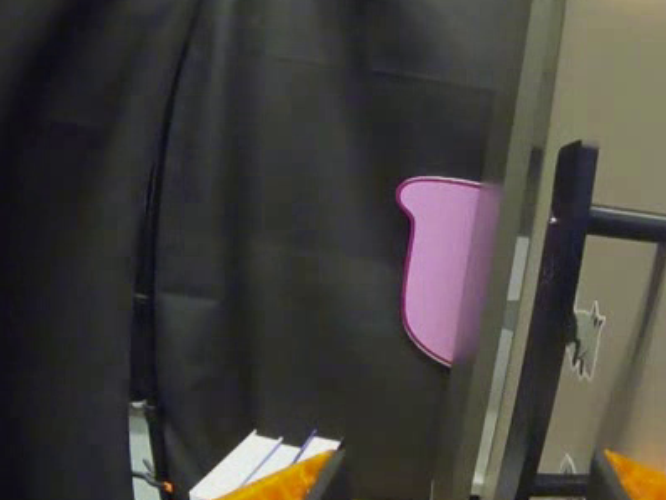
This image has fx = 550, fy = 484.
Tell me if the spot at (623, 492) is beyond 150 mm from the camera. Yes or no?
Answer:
no
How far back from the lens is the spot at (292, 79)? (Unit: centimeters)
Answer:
67.7 cm
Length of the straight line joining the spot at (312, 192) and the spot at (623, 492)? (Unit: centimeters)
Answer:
62.4 cm
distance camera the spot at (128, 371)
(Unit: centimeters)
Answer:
64.7 cm
